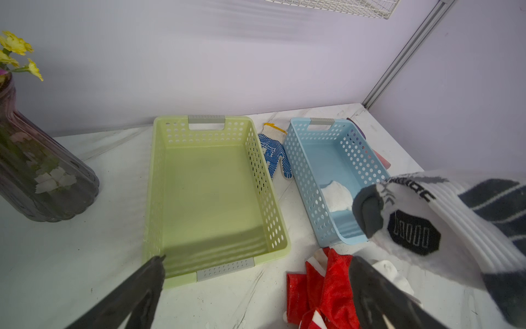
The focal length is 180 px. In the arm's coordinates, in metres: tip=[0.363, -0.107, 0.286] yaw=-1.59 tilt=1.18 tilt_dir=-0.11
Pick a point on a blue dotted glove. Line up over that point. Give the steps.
Blue dotted glove: at (273, 151)
Spot straight below the gripper: (223, 309)
Offset right in the picture ~ 0.096 m
Offset up in the picture ~ 0.324 m
Picture right, in the arm's axes = (cos(yaw), sin(yaw)) = (cos(-1.59), sin(-1.59)) = (-0.019, -1.000)
Picture up, in the arm's axes = (-sin(yaw), cos(yaw)) = (1.000, -0.019)
Move = offset right * picture right + offset up * picture up = 0.096 * (-0.019, -1.000) + 0.324 * (1.000, -0.019) = (0.322, -0.102) m
Goal = tip + move = (0.363, -0.107) + (0.322, -0.102) = (0.685, -0.209) m
Distance to move = sqrt(0.322**2 + (-0.102)**2) = 0.338 m
Lined up already (within 0.02 m)? 0.338 >= 0.02, so no
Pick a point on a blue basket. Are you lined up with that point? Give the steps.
Blue basket: at (302, 160)
Spot straight below the gripper: (223, 309)
Offset right in the picture ~ 0.144 m
Offset up in the picture ~ 0.257 m
Picture right, in the arm's axes = (cos(yaw), sin(yaw)) = (cos(-1.59), sin(-1.59)) = (-0.019, -1.000)
Picture up, in the arm's axes = (-sin(yaw), cos(yaw)) = (1.000, -0.019)
Move = offset right * picture right + offset up * picture up = 0.144 * (-0.019, -1.000) + 0.257 * (1.000, -0.019) = (0.254, -0.149) m
Goal = tip + move = (0.363, -0.107) + (0.254, -0.149) = (0.617, -0.256) m
Distance to move = sqrt(0.254**2 + (-0.149)**2) = 0.294 m
Lined up (within 0.02 m)? 0.294 >= 0.02, so no
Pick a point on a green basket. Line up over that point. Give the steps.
Green basket: at (157, 183)
Spot straight below the gripper: (223, 309)
Offset right in the picture ~ -0.140 m
Offset up in the picture ~ 0.165 m
Picture right, in the arm's axes = (cos(yaw), sin(yaw)) = (cos(-1.59), sin(-1.59)) = (-0.019, -1.000)
Picture up, in the arm's axes = (-sin(yaw), cos(yaw)) = (1.000, -0.019)
Move = offset right * picture right + offset up * picture up = -0.140 * (-0.019, -1.000) + 0.165 * (1.000, -0.019) = (0.168, 0.137) m
Goal = tip + move = (0.363, -0.107) + (0.168, 0.137) = (0.531, 0.030) m
Distance to move = sqrt(0.168**2 + 0.137**2) = 0.217 m
Lined up already (within 0.02 m)? 0.217 >= 0.02, so no
